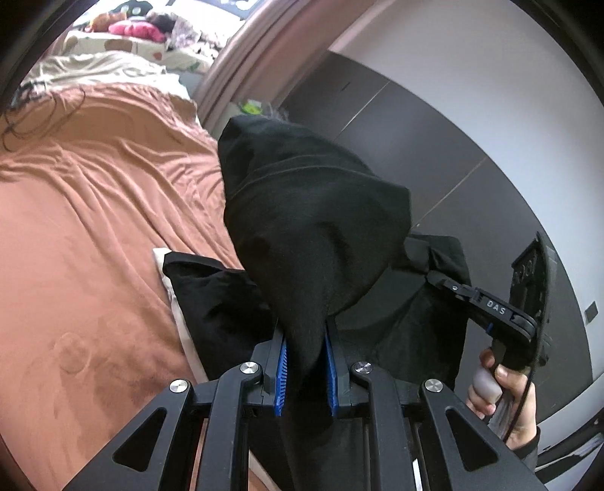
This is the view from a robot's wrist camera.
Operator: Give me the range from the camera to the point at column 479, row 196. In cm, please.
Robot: Somewhere near 82 centimetres.
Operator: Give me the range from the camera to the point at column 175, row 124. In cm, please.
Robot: The camera is 53 centimetres from the point at column 175, row 124.
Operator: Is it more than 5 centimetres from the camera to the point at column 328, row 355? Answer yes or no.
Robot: Yes.
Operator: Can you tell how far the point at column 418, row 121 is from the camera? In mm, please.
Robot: That's 937 millimetres.
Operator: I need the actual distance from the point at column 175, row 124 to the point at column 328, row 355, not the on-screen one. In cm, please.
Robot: 74 centimetres or so.
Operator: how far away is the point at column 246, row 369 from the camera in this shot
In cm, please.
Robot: Looks like 7 centimetres.
